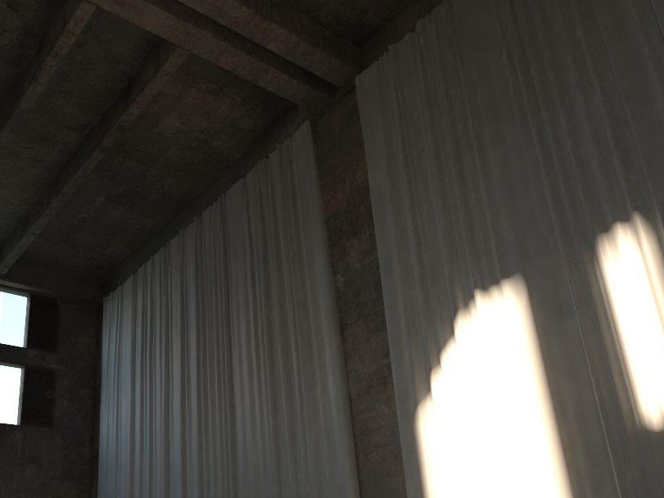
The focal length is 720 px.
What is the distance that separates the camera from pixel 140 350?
47.7 feet

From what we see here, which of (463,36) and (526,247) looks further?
(463,36)

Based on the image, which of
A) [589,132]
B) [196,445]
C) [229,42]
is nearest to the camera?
[589,132]

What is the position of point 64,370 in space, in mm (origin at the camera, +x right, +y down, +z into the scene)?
(-6116, 2762, 16044)

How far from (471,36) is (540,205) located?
277 centimetres

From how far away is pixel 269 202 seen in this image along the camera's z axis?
40.2 feet

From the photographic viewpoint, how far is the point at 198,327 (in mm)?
13086

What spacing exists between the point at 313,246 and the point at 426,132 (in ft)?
8.07

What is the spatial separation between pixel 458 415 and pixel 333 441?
2.14 meters

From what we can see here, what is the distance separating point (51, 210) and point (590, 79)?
997 centimetres

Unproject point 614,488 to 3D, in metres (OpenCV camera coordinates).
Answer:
(2.61, 2.21, 6.52)

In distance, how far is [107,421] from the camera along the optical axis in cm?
1499

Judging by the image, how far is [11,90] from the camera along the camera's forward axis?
1173 cm

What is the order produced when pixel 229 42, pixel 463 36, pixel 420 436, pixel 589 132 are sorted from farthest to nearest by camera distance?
pixel 229 42 > pixel 463 36 > pixel 420 436 > pixel 589 132

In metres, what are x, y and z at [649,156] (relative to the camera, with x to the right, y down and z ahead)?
(3.05, -0.87, 7.19)

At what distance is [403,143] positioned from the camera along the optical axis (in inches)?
394

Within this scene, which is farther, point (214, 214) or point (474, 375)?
point (214, 214)

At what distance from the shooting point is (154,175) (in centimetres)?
1402

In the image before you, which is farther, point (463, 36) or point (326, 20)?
point (326, 20)

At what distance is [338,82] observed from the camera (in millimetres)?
11557

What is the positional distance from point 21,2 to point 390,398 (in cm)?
744

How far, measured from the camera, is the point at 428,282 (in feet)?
29.3

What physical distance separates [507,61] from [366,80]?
8.60 ft
